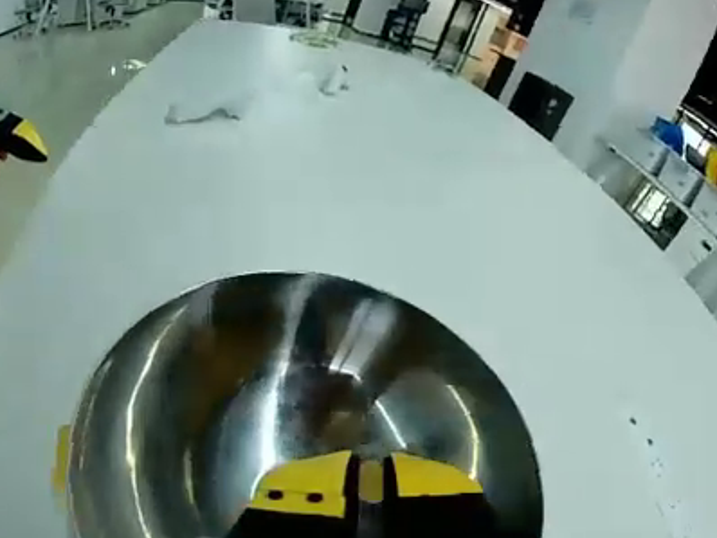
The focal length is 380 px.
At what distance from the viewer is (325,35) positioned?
1.35 metres

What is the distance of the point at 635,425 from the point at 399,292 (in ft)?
0.97

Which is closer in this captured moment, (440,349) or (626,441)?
(440,349)

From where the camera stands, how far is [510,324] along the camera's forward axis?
1.179 feet

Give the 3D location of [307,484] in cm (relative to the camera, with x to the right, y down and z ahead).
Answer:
(-1.3, 5.5, 8.4)

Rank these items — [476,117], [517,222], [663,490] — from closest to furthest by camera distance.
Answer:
[663,490] < [517,222] < [476,117]

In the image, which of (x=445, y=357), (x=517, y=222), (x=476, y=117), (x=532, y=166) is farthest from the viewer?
(x=476, y=117)

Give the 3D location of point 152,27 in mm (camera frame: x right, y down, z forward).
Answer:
(-3249, -3749, 4383)

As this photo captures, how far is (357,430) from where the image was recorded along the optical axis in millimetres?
173

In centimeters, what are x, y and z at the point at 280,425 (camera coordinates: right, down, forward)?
(-3.8, 7.5, 16.8)

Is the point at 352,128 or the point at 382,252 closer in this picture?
the point at 382,252

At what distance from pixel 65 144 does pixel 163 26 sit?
13.867 feet

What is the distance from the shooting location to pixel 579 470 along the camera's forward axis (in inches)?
9.69

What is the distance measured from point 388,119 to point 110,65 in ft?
13.10

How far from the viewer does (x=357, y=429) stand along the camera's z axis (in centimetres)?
17.4

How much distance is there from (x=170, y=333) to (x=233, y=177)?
29.9 cm

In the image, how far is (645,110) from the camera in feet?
7.13

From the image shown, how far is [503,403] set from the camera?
163 mm

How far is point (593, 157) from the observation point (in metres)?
2.35

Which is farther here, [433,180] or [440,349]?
[433,180]

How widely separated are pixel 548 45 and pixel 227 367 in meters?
3.36

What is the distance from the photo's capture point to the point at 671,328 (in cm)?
46.9

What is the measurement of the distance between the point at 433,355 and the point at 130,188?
349 mm
